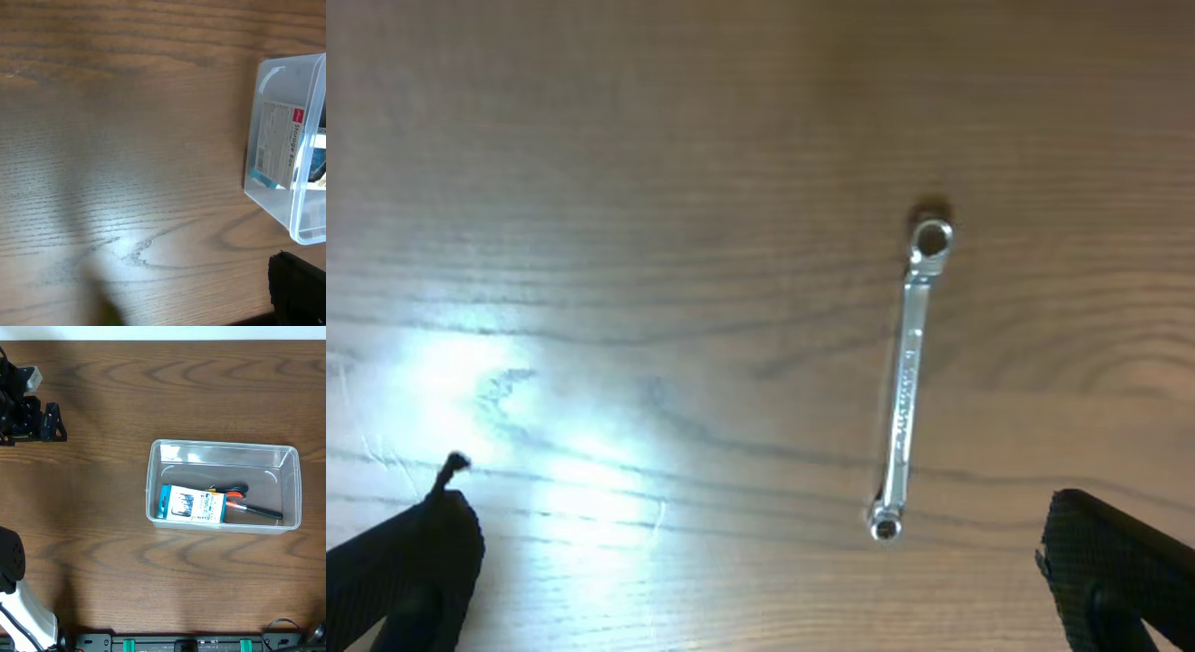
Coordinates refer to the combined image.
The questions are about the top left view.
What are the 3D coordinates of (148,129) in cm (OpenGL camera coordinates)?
(-1.6, 3.6, -31.6)

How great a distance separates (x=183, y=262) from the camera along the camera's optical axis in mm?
391

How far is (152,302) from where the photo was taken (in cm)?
39.5

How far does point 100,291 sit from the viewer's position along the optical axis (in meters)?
0.36

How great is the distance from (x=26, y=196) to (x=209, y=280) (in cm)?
27.3

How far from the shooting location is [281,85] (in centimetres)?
31.0

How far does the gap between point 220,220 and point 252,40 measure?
0.709ft

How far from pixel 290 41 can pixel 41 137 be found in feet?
0.95

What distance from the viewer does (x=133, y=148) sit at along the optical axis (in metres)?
0.32

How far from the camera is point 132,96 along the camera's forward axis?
29.9 cm

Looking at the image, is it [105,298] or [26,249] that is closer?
[26,249]

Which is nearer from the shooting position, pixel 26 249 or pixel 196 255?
pixel 26 249

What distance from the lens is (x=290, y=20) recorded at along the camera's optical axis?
1.104 ft

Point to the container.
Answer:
(306, 217)

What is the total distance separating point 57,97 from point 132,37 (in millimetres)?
93

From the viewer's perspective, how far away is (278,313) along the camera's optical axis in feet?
0.29

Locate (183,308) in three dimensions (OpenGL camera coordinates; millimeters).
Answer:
(27, -205, -418)
